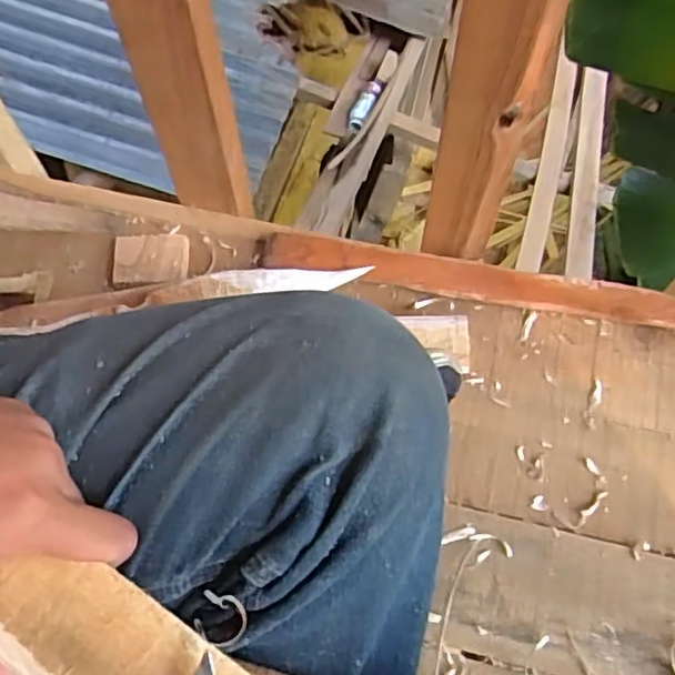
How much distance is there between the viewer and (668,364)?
1.706 ft

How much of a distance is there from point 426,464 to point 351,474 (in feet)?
0.125

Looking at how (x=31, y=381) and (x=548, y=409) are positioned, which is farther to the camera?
(x=548, y=409)

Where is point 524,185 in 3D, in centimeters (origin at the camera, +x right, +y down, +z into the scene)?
(49.3, -40.0, 184.9)

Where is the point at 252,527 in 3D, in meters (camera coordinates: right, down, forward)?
(-0.033, 0.075, 0.275)

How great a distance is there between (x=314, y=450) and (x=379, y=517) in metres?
0.039

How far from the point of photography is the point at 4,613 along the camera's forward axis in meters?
0.253

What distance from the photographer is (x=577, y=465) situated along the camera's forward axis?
0.494 metres

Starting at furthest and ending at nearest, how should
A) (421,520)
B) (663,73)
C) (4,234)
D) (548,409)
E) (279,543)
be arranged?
(663,73)
(4,234)
(548,409)
(421,520)
(279,543)

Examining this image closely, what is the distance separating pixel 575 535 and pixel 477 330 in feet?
0.528

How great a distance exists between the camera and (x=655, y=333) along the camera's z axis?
0.527 metres

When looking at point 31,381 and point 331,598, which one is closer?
point 331,598

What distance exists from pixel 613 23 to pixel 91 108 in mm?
1169

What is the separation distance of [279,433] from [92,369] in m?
0.097

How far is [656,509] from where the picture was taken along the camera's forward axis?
480 millimetres

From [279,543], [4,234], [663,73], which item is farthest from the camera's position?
[663,73]

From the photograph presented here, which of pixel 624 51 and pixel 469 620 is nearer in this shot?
pixel 469 620

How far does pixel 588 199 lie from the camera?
178.0cm

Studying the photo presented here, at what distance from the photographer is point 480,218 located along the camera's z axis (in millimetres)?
508

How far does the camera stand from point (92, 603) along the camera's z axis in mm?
260

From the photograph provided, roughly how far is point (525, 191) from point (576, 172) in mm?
139

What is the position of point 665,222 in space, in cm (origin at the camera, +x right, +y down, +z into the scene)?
(50.0, -17.5, 106.8)

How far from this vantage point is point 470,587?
466mm
